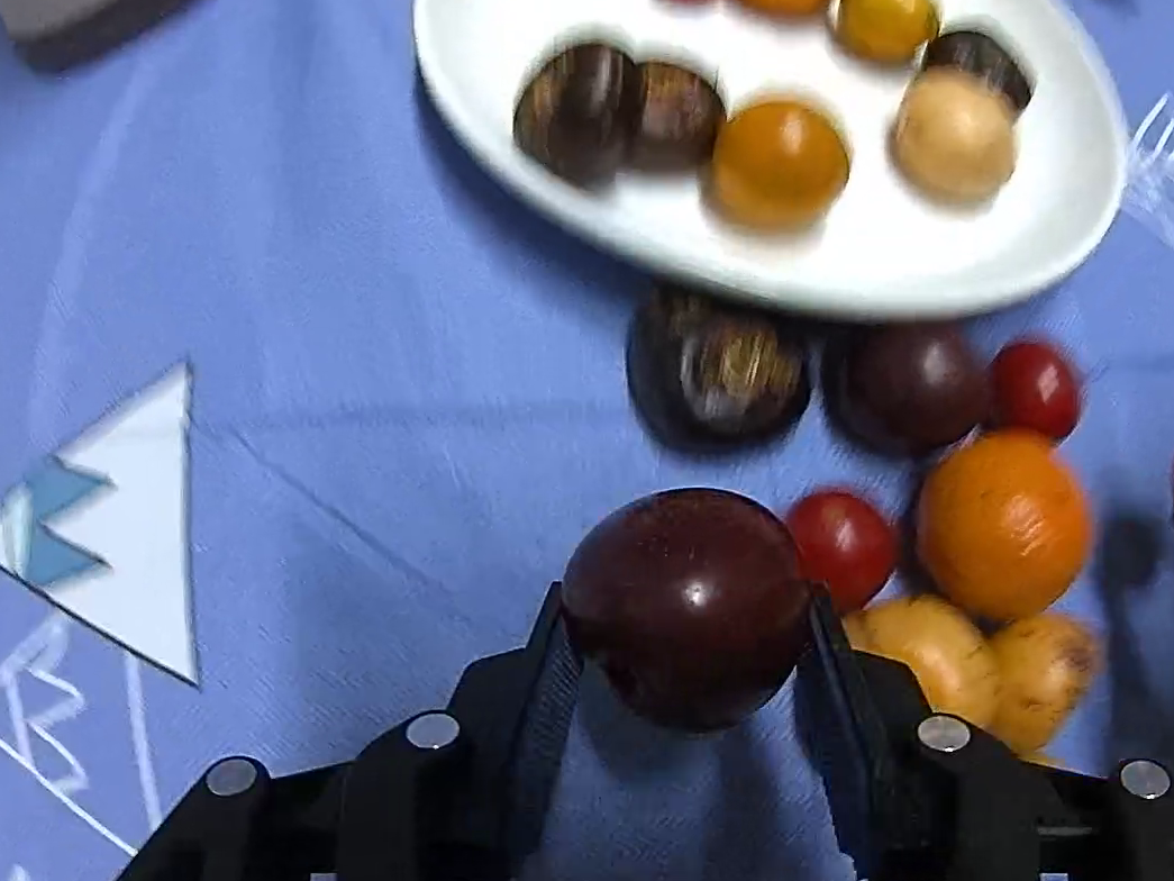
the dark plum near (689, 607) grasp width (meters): 0.039
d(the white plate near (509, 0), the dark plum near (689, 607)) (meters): 0.218
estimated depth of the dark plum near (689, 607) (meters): 0.105
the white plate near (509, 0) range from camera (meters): 0.208
